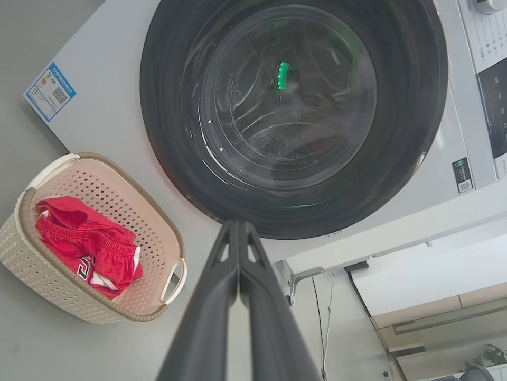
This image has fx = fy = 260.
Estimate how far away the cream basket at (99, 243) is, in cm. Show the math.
Actual size ≈ 23.4 cm
Edges: (53, 302), (142, 190)
Apparent size = √((142 − 53)² + (302 − 190)²) = 143 px
Distance = focal length × actual size / apparent size = 260 × 23.4 / 143 = 42.5 cm
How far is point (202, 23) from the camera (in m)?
0.39
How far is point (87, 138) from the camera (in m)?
0.50
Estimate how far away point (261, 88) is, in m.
0.46
